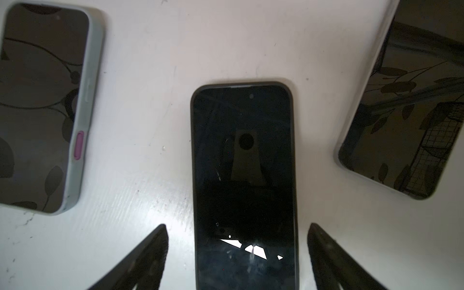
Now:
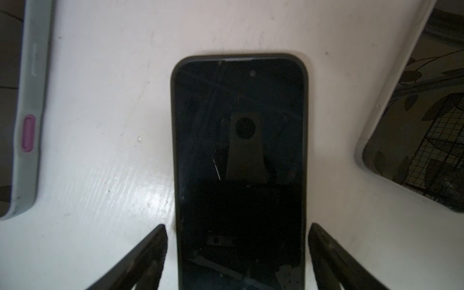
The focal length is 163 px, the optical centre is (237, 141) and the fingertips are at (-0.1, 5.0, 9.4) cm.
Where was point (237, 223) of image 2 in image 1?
[241, 215]
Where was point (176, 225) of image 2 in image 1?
[193, 218]
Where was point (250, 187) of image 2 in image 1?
[250, 187]
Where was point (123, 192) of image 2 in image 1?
[149, 191]
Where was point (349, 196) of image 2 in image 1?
[331, 190]
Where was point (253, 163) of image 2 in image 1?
[252, 168]
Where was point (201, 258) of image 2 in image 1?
[212, 245]
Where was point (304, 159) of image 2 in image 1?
[293, 163]
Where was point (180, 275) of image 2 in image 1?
[196, 259]
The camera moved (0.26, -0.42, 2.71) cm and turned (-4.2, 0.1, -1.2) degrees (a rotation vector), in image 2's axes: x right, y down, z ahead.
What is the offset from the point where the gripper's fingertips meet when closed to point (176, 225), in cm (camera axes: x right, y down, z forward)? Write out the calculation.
In image 1: (193, 218)
Lens distortion: small
With the camera's turn undone = (193, 218) rotated by (4.2, -0.1, 1.2) degrees = (193, 203)
Shift in y = 203 - 225 = -22 px
Pixels from centre = 203 - 141 = 62 px
Depth = (focal length * move down - pixels from centre * move ahead) / shift = (163 * (-0.42) - 62 * 2.71) / (-22) = (-68.46 - 168.02) / (-22) = -236.48 / (-22) = 10.7 cm
Right of the camera: about -4.0 cm
Down from the camera: about 5.2 cm
From the fingertips = (right, down, depth) - fingertips = (-4.0, 5.2, 10.7) - (-0.1, 5.0, 9.4) = (-3.9, 0.2, 1.3) cm
Between the fingers? maybe
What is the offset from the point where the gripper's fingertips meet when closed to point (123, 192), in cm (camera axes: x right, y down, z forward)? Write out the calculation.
In image 1: (149, 191)
Lens distortion: small
With the camera's turn undone = (149, 191) rotated by (4.2, -0.1, 1.2) degrees = (149, 176)
Shift in x = 149 - 123 = 26 px
Pixels from centre = 149 - 237 = -88 px
Depth = (focal length * move right - pixels from centre * move ahead) / shift = (163 * 0.26 - (-88) * 2.71) / 26 = (42.38 - (-238.48)) / 26 = 280.86 / 26 = 10.8 cm
Right of the camera: about -7.6 cm
Down from the camera: about 3.2 cm
From the fingertips = (right, down, depth) - fingertips = (-7.6, 3.2, 10.8) - (-0.1, 5.0, 9.4) = (-7.5, -1.8, 1.4) cm
Between the fingers? no
